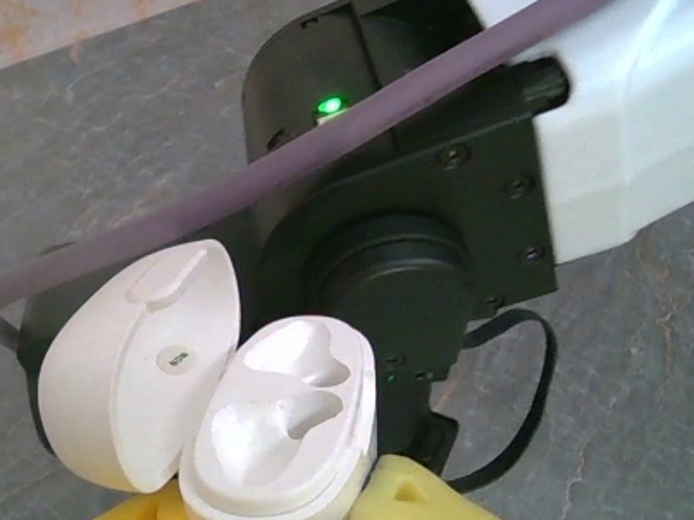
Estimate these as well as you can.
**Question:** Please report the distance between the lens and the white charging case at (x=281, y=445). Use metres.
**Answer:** 0.081

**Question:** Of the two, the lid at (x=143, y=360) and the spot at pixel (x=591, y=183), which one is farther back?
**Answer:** spot at pixel (x=591, y=183)

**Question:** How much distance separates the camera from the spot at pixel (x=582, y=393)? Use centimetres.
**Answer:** 43.4

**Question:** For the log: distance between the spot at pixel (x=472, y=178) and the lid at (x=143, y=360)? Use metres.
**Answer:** 0.081

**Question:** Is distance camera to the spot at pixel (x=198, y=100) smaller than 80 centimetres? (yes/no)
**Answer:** yes

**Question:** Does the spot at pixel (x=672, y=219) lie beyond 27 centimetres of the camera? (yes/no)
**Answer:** yes

